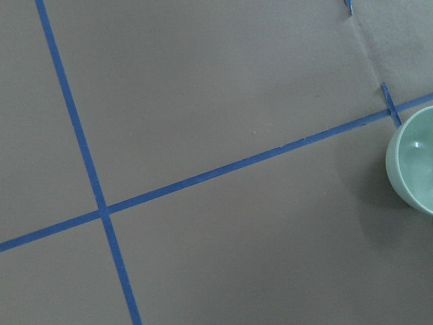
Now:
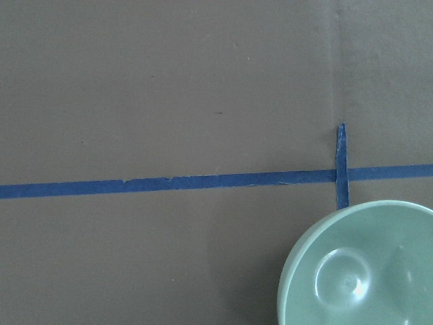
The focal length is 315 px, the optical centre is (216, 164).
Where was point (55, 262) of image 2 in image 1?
[260, 201]
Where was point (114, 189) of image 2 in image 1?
[277, 152]
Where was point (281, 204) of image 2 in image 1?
[367, 135]
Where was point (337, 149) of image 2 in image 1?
[385, 97]
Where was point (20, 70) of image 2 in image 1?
[208, 104]
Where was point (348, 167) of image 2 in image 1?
[395, 105]
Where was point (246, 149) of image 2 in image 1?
[338, 111]
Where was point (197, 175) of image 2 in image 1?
[318, 132]
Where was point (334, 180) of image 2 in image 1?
[390, 114]
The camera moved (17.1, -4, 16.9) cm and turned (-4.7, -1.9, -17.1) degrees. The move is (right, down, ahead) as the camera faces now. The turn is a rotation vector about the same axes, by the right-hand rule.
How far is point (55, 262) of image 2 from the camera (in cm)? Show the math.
Match in image 1: (260, 201)
Lens distortion: small
Without the rotation = (260, 201) rotated by (4.7, 1.9, 17.1) degrees = (261, 188)
Disparity in x = 261 - 55 = 206 px
Pixels from centre = 261 - 216 = 45 px
Depth = (focal length * move right - pixels from centre * move ahead) / disparity = (315 * 17.1 - 45 * 16.9) / 206 = (5386.5 - 760.5) / 206 = 4626 / 206 = 22.5 cm
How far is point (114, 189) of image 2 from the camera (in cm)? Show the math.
Match in image 1: (277, 152)
Lens distortion: small
Without the rotation = (277, 152) rotated by (4.7, 1.9, 17.1) degrees = (293, 146)
Disparity in x = 293 - 114 = 179 px
Pixels from centre = 293 - 216 = 77 px
Depth = (focal length * move right - pixels from centre * move ahead) / disparity = (315 * 17.1 - 77 * 16.9) / 179 = (5386.5 - 1301.3) / 179 = 4085.2 / 179 = 22.8 cm
